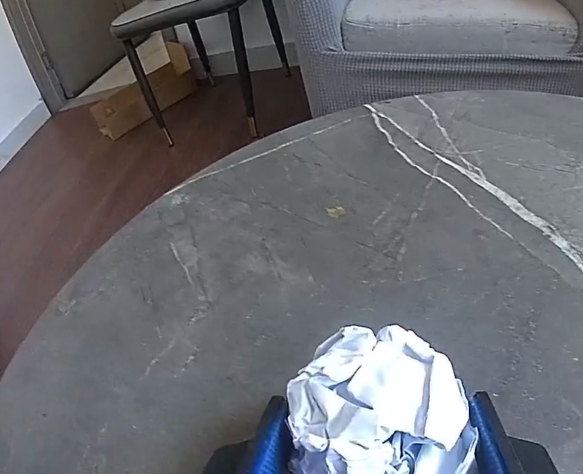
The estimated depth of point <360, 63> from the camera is 34.3 in.
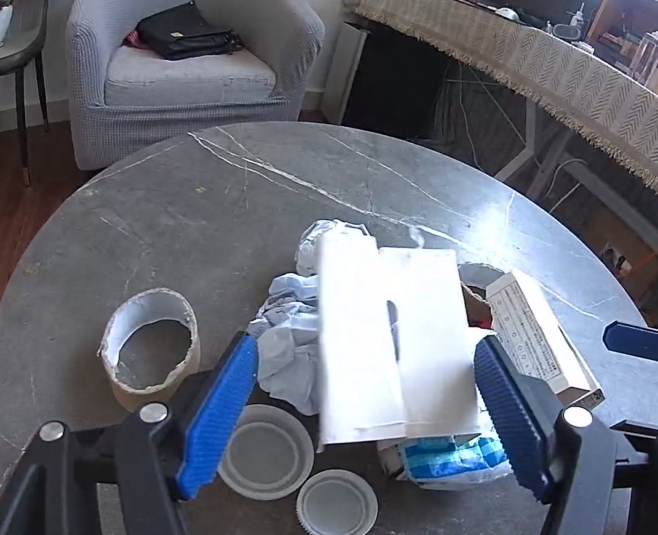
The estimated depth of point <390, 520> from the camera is 5.1 in.
